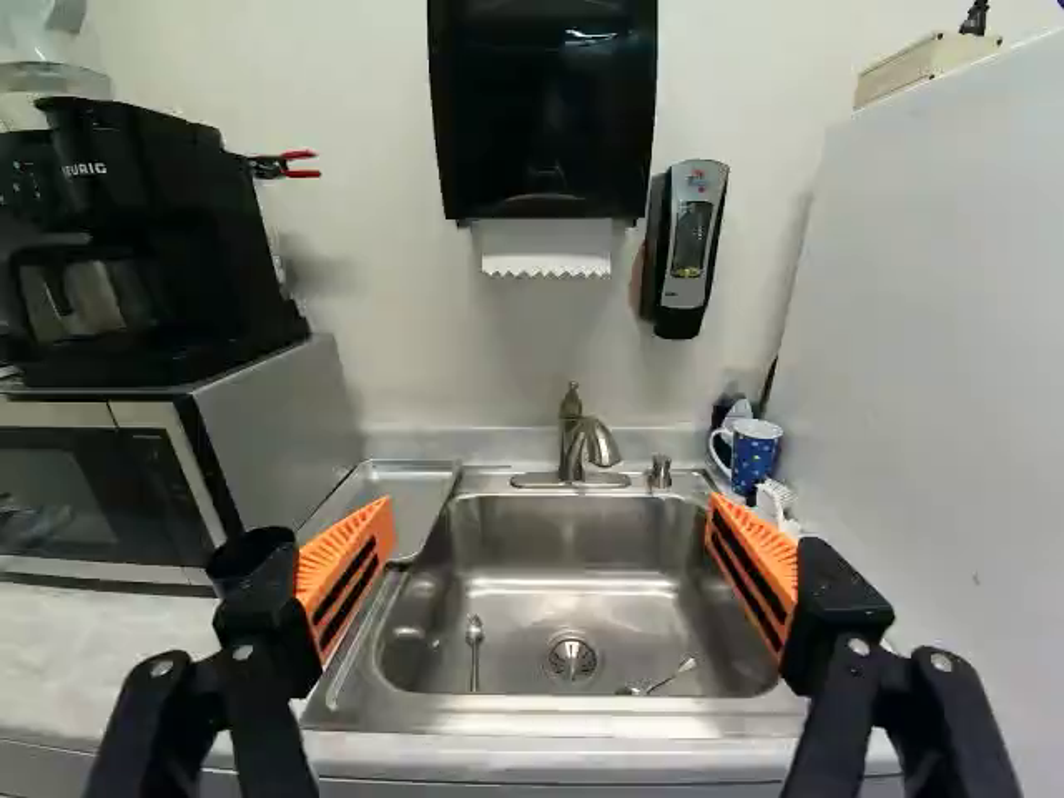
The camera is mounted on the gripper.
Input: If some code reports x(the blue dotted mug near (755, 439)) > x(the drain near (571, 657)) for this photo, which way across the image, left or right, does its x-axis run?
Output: Right
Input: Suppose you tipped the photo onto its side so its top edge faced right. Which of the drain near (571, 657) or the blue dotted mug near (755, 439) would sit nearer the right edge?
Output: The blue dotted mug
